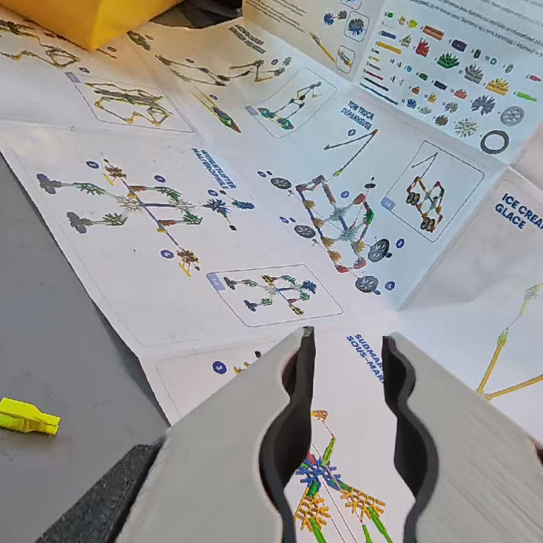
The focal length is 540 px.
What distance is the unfolded instruction sheet @ (478,239) from the camera at? (Unit: cm)
33.7 centimeters
Which of the point at (504,440) and the point at (345,263) is the camera farther from?
The point at (345,263)
Which one is closer to the lens, the point at (26,172) or the point at (271,148), in this image?
The point at (26,172)
The point at (451,522) closer than 3.3 centimeters to the lens? True or false?
False
What's the depth of the point at (343,419) in this frame? (Unit: cm)
26.0 centimeters
What distance separates the point at (466,135) from the camera? (Unit: cm)
36.6 centimeters
